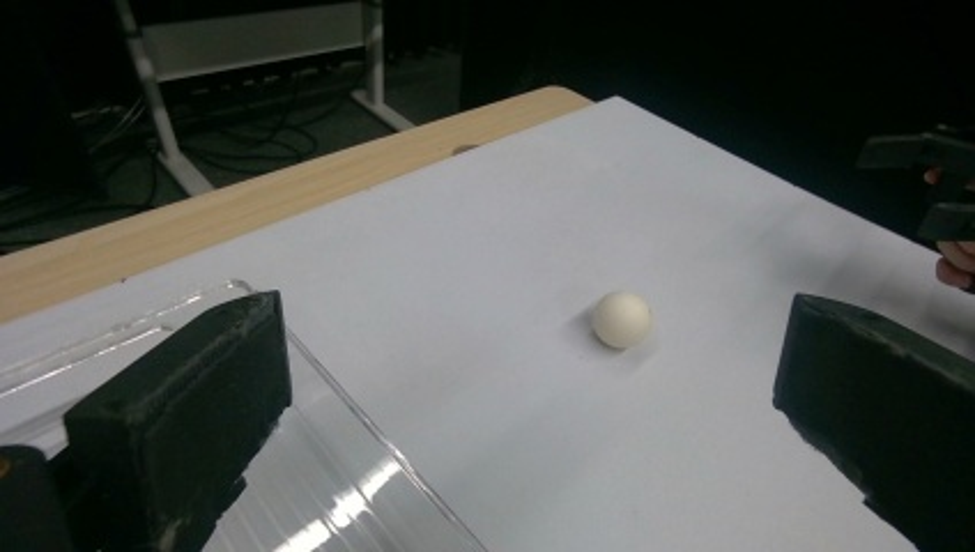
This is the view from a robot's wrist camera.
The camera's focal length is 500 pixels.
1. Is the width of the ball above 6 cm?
No
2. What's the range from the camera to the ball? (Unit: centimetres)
Approximately 33.8 cm
